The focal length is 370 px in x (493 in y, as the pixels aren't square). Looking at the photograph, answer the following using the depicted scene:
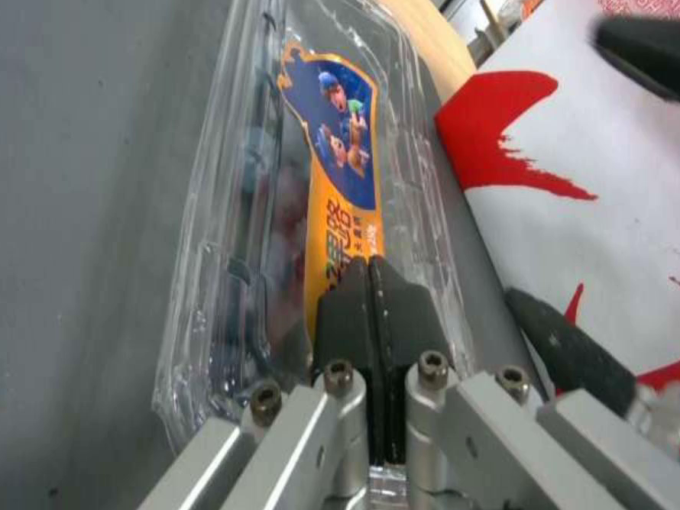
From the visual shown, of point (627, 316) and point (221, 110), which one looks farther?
point (627, 316)

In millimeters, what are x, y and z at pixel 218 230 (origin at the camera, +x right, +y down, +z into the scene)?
(-46, -7, 140)

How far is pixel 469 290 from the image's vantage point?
0.268 m

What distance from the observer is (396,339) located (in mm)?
109

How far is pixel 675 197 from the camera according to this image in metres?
0.229

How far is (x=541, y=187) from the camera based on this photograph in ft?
0.938

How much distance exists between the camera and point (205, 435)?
8.2cm

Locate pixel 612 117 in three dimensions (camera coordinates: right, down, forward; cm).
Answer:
(18.7, -7.1, 25.4)

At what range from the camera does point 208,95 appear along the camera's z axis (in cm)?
15.9

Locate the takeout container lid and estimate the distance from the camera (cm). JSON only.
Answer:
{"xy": [328, 202], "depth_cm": 15.1}

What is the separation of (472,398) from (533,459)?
1.6cm

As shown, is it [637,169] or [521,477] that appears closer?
[521,477]

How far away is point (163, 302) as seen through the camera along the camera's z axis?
0.110m

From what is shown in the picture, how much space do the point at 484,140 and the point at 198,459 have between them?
311mm

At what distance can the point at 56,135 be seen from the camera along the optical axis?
108mm

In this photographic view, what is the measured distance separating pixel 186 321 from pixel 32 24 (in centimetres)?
8.7

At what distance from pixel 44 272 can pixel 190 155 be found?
0.060 m

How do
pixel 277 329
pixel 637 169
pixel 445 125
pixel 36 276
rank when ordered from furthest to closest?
pixel 445 125 → pixel 637 169 → pixel 277 329 → pixel 36 276
